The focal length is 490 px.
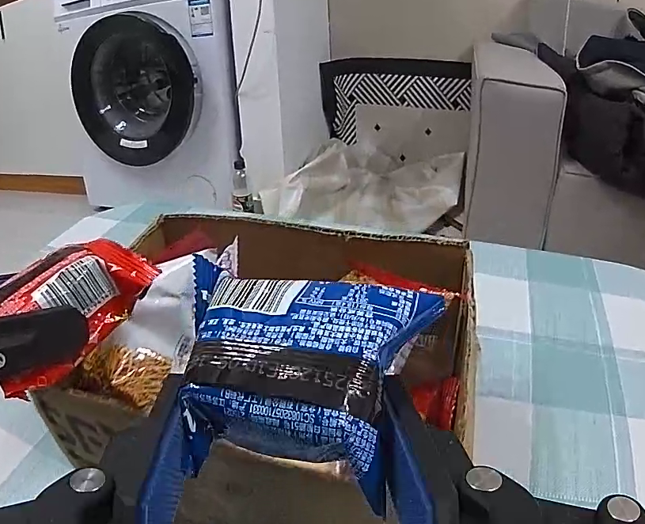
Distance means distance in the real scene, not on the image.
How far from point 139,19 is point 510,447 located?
1352 millimetres

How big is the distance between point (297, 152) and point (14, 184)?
1349mm

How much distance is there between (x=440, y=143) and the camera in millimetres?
1730

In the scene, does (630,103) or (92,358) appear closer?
(92,358)

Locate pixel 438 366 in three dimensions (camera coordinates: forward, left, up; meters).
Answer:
(0.238, -0.059, -0.053)

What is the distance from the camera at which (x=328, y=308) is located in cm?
11.8

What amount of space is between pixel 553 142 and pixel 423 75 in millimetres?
835

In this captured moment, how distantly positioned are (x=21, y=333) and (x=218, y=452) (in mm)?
82

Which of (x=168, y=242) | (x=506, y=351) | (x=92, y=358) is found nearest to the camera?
(x=92, y=358)

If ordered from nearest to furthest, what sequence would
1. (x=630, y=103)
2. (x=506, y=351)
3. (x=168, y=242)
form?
1. (x=168, y=242)
2. (x=506, y=351)
3. (x=630, y=103)

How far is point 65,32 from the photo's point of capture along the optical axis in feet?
4.162

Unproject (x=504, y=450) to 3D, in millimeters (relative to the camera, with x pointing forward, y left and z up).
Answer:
(266, -113, -114)

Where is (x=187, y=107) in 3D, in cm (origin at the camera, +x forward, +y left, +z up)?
(126.4, 36.7, 43.1)

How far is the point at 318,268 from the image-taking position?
11.75 inches

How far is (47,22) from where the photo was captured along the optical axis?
1366mm

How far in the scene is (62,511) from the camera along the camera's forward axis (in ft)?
0.200

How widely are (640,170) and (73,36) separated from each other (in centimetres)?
158.6

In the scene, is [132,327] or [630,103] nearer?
[132,327]

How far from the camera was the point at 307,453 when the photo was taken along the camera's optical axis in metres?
0.097

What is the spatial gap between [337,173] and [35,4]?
125.5 centimetres

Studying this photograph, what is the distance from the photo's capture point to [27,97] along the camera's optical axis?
1.572m

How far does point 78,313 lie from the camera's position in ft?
0.511

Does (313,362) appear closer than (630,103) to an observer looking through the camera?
Yes
